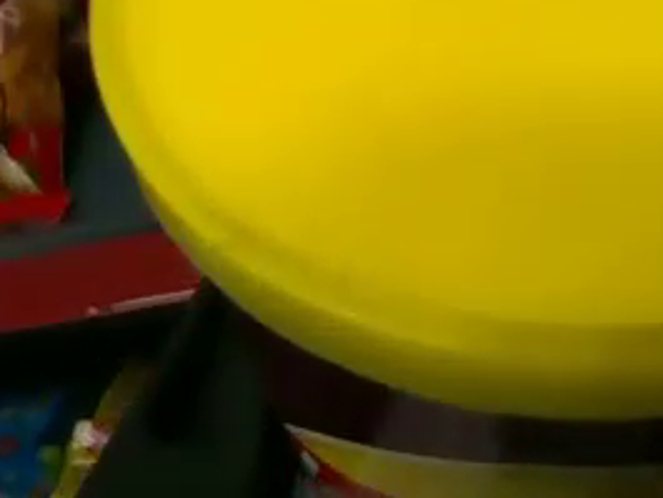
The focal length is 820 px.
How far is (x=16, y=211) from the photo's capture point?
49.5cm

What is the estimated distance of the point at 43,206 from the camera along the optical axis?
0.490 m

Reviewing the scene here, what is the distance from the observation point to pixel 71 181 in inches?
20.28

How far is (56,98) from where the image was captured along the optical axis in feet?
1.746

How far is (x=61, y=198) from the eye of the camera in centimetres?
48.8

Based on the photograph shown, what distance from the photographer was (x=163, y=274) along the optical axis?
1.502 ft

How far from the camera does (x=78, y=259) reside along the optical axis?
467 mm
